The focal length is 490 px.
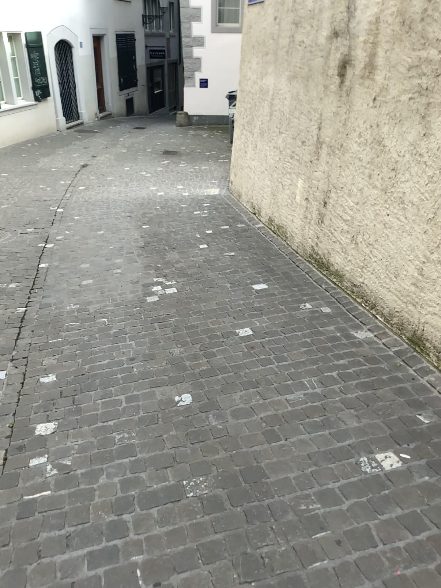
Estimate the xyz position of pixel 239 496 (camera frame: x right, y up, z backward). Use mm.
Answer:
(77, -829, -1936)

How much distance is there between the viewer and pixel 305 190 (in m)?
4.46

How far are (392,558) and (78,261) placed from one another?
13.0 ft

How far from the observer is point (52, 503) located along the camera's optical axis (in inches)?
76.9

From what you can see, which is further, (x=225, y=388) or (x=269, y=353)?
(x=269, y=353)

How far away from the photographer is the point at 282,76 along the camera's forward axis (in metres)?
4.90

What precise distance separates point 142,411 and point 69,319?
1.42 meters

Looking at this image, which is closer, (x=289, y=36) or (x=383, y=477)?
(x=383, y=477)

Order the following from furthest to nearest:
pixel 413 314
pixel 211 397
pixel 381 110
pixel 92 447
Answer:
pixel 381 110
pixel 413 314
pixel 211 397
pixel 92 447

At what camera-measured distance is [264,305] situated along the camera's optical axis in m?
3.69

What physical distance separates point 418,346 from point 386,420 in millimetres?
747

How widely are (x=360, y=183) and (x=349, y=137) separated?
0.39m

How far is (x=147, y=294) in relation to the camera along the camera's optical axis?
401 cm

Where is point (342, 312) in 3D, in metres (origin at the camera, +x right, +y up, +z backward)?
(0.88, -0.18, -3.51)

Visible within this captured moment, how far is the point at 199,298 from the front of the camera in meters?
3.87

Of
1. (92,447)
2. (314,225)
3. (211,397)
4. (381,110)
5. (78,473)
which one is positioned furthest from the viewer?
(314,225)

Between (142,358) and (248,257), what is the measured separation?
1.97 m

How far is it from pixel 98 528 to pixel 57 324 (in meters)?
2.03

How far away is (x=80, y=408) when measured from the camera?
100 inches

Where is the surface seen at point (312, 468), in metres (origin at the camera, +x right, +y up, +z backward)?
(0.39, -0.76, -2.06)

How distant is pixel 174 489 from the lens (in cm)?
199

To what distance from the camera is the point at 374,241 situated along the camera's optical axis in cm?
330

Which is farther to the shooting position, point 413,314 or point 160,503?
point 413,314
